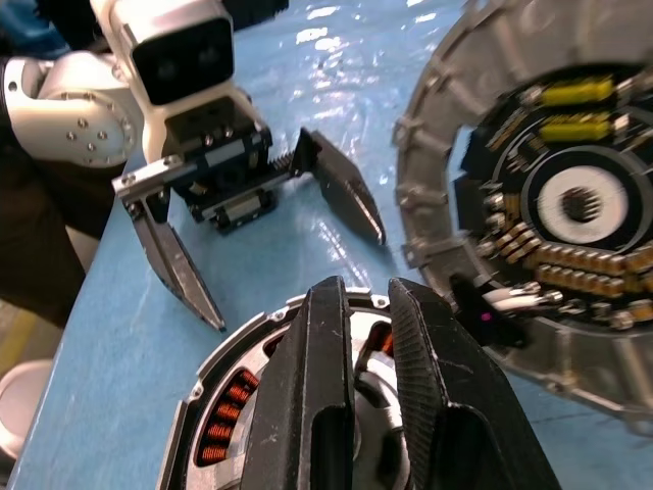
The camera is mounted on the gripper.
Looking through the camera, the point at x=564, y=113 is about 88 millimeters away.
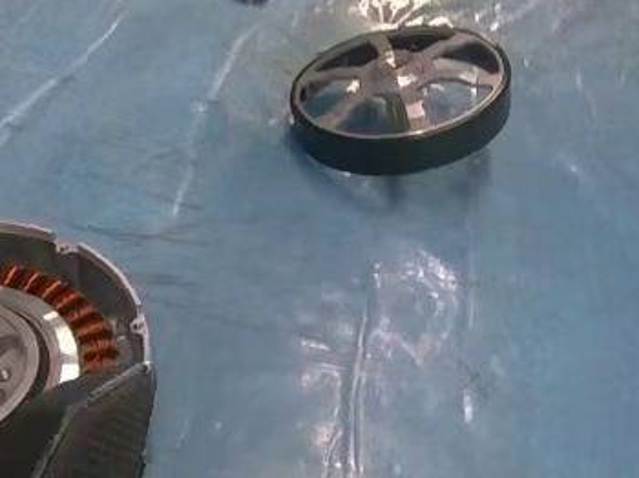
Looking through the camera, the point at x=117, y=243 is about 242 millimeters away.
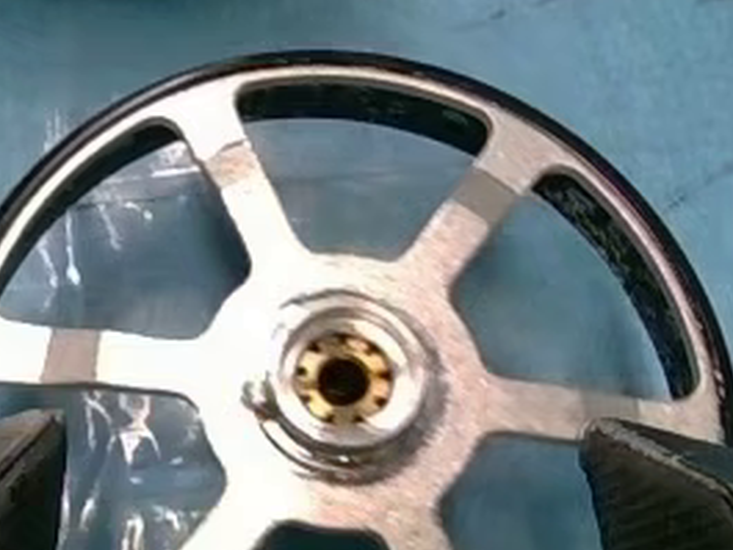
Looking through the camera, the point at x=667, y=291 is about 127 millimeters away.
